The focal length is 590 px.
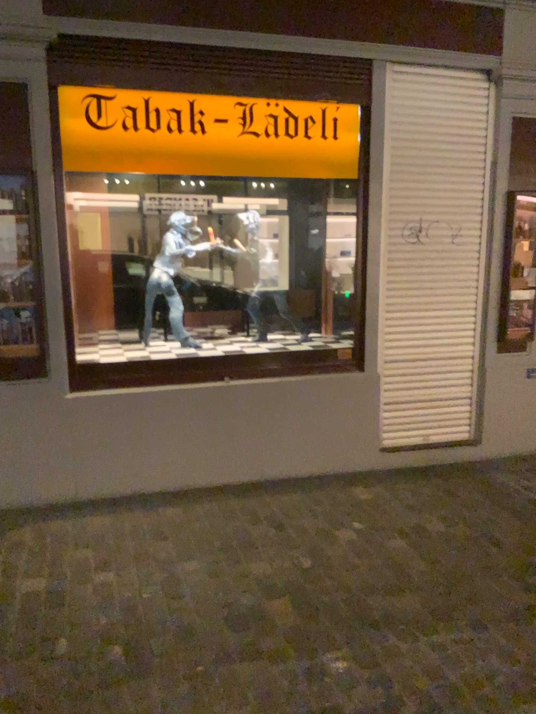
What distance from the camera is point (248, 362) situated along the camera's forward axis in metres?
3.79

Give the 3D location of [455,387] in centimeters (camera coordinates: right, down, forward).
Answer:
(132, 27, 418)

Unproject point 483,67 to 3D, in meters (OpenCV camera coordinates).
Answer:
(1.37, -1.79, 3.78)

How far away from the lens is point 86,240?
11.1 ft

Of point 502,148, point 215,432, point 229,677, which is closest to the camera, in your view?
point 229,677

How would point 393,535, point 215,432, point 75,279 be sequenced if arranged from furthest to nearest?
point 215,432 → point 75,279 → point 393,535

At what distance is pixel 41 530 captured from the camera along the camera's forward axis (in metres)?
3.10

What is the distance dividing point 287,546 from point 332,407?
1.13 meters

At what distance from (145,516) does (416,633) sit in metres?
1.58

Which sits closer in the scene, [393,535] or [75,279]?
[393,535]

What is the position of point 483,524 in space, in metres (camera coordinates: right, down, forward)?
(1.18, 0.96, 3.25)

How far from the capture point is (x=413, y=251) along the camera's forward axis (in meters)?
3.92

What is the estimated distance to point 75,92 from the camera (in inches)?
126

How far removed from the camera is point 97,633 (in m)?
2.32

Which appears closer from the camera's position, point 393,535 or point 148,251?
point 393,535

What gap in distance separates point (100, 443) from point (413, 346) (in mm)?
2115

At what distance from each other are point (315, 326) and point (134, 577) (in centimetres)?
247

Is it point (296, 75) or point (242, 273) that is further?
point (242, 273)

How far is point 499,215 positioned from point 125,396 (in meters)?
2.70

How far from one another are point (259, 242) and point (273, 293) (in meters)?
0.36

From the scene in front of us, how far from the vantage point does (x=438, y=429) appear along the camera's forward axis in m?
4.19

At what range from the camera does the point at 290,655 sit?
2.22 meters

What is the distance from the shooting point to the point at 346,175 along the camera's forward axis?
376 cm
